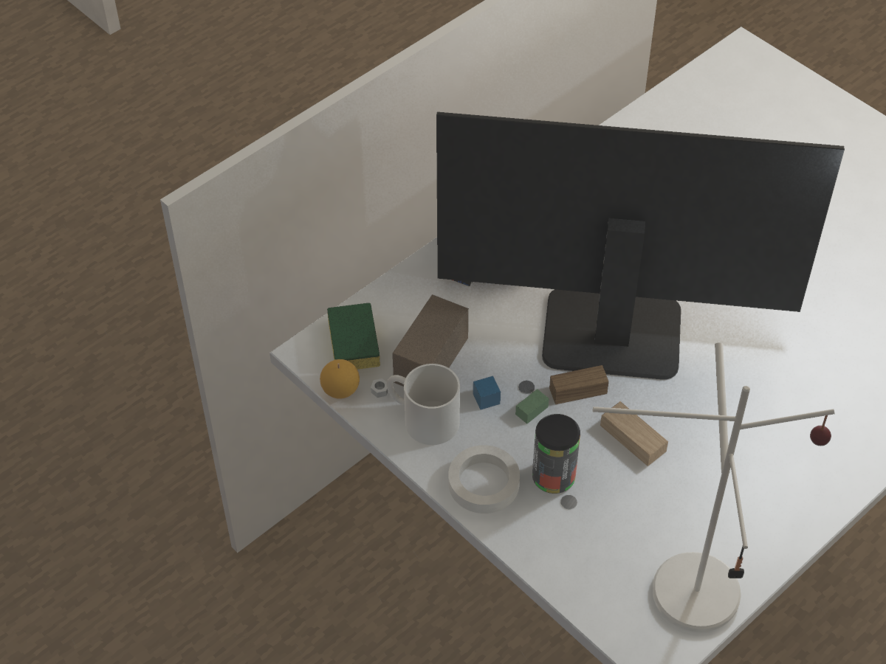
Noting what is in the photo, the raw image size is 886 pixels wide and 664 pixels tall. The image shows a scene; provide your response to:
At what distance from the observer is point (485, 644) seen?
3.185m

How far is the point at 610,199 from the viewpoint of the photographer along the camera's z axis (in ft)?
7.595

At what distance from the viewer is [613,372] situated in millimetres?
2503

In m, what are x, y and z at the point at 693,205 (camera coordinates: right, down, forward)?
(0.369, -0.186, 2.303)

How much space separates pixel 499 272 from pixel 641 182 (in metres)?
0.305

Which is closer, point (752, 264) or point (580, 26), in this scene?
point (752, 264)

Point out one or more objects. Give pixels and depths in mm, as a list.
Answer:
- mug (430, 403): 2470 mm
- sponge (354, 335): 2520 mm

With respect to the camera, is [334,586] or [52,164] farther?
[52,164]

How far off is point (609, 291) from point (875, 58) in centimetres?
220.3

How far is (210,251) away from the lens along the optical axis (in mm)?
2644

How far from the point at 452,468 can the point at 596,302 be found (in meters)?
0.415

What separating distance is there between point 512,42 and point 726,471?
1.188 m

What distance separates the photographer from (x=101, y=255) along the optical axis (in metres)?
3.857

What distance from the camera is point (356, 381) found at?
245.6 centimetres

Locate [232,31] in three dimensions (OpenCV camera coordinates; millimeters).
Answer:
(-591, -843, 4387)

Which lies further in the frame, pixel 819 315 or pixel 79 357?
pixel 79 357

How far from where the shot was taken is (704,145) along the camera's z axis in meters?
2.208

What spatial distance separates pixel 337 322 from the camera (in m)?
2.538
